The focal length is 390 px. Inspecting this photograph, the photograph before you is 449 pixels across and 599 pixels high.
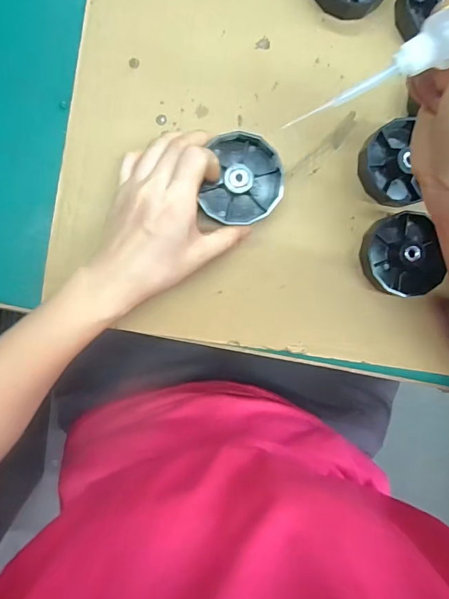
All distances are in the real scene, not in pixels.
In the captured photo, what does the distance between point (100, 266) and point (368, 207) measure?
22.4cm

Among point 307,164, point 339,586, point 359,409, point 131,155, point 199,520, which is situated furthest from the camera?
point 359,409

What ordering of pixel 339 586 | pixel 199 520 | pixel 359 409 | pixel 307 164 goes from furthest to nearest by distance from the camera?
pixel 359 409 > pixel 307 164 > pixel 199 520 > pixel 339 586

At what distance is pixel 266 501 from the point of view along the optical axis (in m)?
0.248

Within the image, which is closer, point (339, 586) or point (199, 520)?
point (339, 586)

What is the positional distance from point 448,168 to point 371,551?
8.48 inches

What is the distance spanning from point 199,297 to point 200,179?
0.329ft

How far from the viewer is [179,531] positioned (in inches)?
9.03

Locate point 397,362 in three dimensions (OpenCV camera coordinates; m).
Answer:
(0.150, 0.054, 0.347)

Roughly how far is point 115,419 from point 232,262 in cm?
22.3

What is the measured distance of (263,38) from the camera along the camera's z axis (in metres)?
0.310

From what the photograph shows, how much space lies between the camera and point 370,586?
207 millimetres

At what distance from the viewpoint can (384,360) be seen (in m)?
0.347

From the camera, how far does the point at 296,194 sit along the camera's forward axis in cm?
32.4

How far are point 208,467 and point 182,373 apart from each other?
207 mm

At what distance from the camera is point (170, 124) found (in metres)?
0.311

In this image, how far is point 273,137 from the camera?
0.318 m

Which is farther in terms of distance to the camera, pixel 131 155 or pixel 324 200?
pixel 324 200

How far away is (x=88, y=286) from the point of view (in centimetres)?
27.3

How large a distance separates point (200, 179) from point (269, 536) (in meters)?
0.218

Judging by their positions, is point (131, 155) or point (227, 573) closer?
point (227, 573)

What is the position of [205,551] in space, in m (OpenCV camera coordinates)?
(-0.010, 0.132, 0.217)

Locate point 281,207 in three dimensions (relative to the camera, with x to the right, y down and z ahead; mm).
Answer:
(48, -77, 324)
